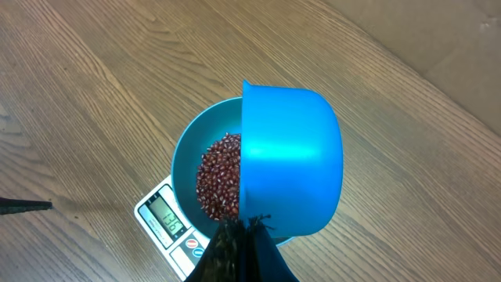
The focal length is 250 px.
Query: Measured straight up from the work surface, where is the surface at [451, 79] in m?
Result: It's 0.025 m up.
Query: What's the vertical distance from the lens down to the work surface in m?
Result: It's 0.370 m up.
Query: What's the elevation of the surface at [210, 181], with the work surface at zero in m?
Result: Its height is 0.054 m.
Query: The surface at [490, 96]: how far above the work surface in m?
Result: Its height is 0.040 m.
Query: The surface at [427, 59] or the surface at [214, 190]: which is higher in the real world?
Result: It's the surface at [214, 190].
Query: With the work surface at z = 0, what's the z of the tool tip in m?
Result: I'd estimate 0.270 m.
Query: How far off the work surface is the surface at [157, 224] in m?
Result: Its height is 0.016 m.
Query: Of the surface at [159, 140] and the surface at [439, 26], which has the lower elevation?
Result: It's the surface at [159, 140].
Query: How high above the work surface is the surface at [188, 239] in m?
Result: Its height is 0.018 m.
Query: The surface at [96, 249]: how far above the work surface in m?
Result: Its height is 0.000 m.
